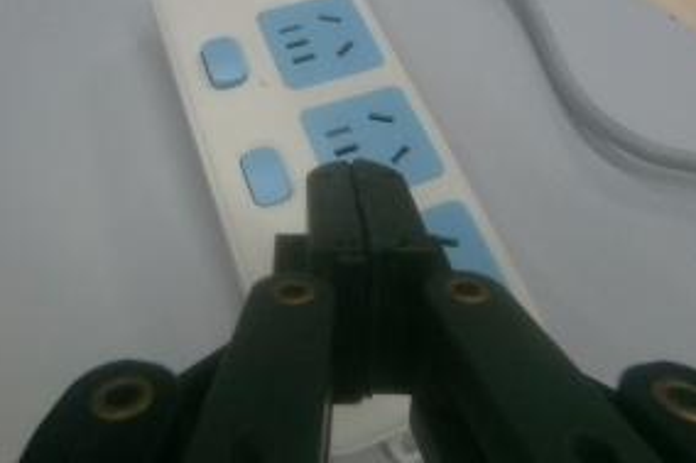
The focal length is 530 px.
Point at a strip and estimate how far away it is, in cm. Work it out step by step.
Pixel: (202, 11)
Opposite edges: (220, 214), (422, 103)
Apparent size = √((422 − 220)² + (214 − 103)²) = 230 px
Actual size ≈ 7.2 cm
Distance = focal length × actual size ÷ apparent size = 530 × 7.2 ÷ 230 = 16.6 cm
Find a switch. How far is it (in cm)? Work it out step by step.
Pixel: (265, 175)
Opposite edges: (256, 147), (275, 203)
Apparent size = √((275 − 256)² + (203 − 147)²) = 59 px
Actual size ≈ 1.8 cm
Distance = focal length × actual size ÷ apparent size = 530 × 1.8 ÷ 59 = 16.2 cm
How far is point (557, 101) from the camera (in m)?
0.21
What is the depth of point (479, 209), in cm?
15.3
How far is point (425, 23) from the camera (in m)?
0.22
